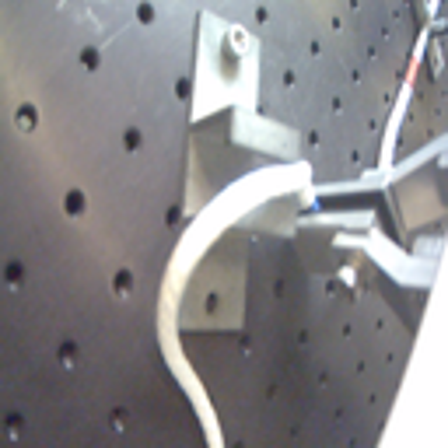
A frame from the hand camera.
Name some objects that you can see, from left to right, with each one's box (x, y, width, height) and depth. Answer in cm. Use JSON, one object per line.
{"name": "white cable", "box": [158, 161, 154, 287], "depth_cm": 10.2}
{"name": "metal mounting bracket", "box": [178, 10, 123, 322], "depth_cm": 10.5}
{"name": "silver hex bolt", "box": [224, 24, 28, 36], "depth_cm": 13.4}
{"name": "white cable", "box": [378, 24, 52, 148], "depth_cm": 19.4}

